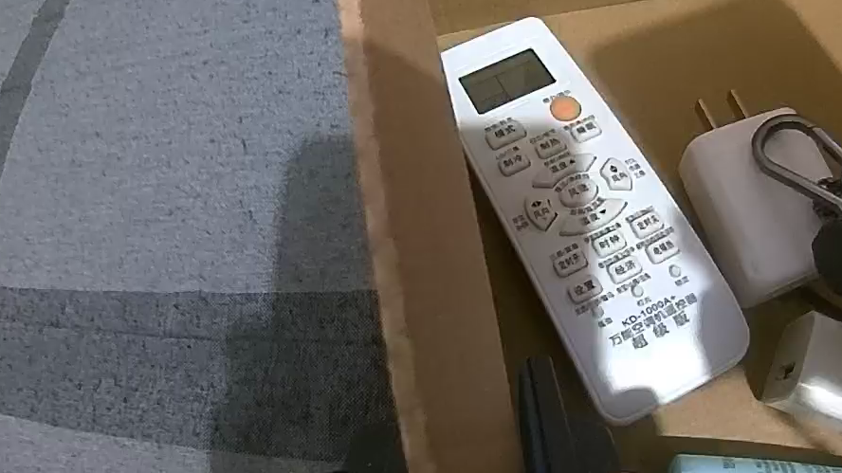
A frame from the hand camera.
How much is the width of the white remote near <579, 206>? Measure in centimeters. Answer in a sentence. From the image, the width of the white remote near <579, 206> is estimated at 5 centimeters.
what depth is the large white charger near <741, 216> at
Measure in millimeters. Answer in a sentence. From where the picture was taken, the large white charger near <741, 216> is about 153 millimeters away.
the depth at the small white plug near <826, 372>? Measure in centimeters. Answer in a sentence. The small white plug near <826, 372> is at a depth of 13 centimeters.
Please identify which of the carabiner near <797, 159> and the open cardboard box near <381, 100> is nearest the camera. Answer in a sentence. Looking at the carabiner near <797, 159> and the open cardboard box near <381, 100>, what sits nearer the lens is the open cardboard box.
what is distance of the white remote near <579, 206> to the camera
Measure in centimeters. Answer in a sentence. The white remote near <579, 206> is at a depth of 16 centimeters.
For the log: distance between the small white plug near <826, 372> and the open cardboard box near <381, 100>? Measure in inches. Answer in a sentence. In the real scene, the small white plug near <826, 372> and the open cardboard box near <381, 100> are separated by 5 inches, point to point.
